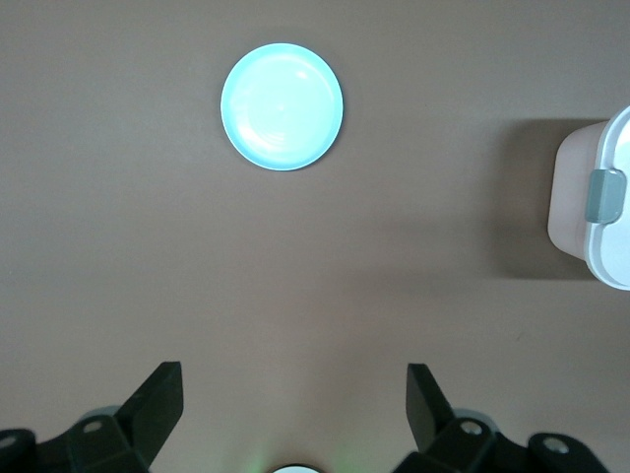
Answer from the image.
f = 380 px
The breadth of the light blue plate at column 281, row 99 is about 0.186m.
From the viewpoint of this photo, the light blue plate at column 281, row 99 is 0.584m away.
